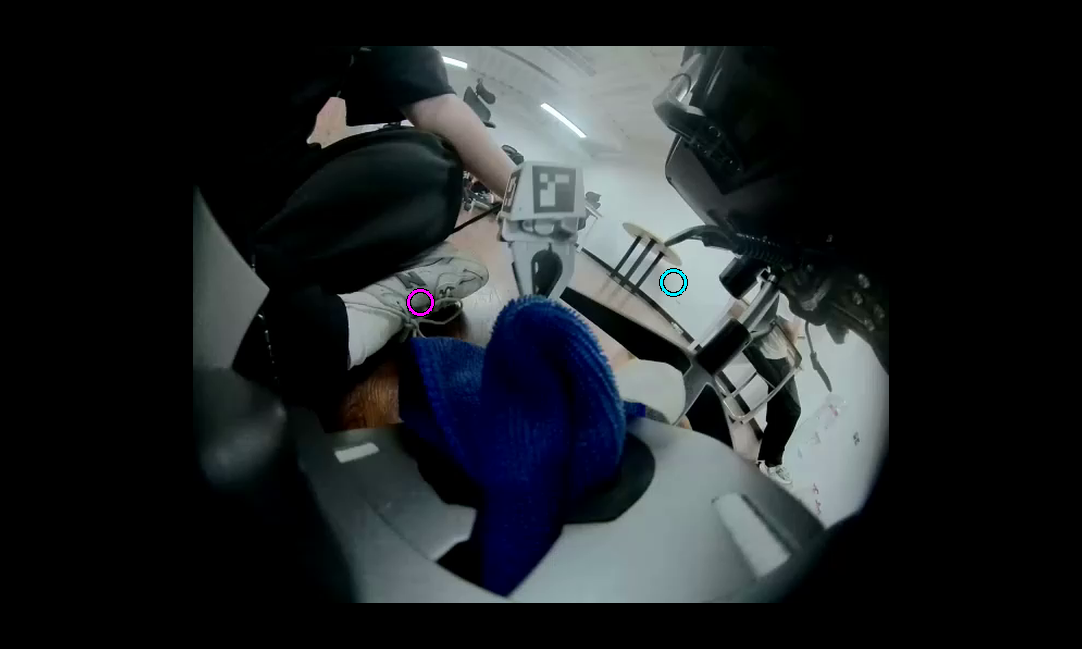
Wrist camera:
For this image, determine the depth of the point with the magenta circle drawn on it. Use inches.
The depth of the point with the magenta circle drawn on it is 6.9 in.

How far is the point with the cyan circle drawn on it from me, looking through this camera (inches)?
The point with the cyan circle drawn on it is at a depth of 77.0 in.

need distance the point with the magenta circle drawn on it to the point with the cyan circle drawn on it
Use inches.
In the real scene, the point with the magenta circle drawn on it and the point with the cyan circle drawn on it are separated by 109.6 in, point to point.

